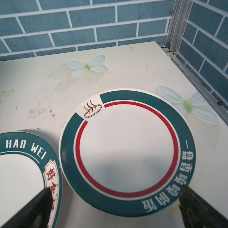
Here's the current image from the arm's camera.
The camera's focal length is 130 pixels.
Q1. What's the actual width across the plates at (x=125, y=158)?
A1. I'd estimate 6.8 in.

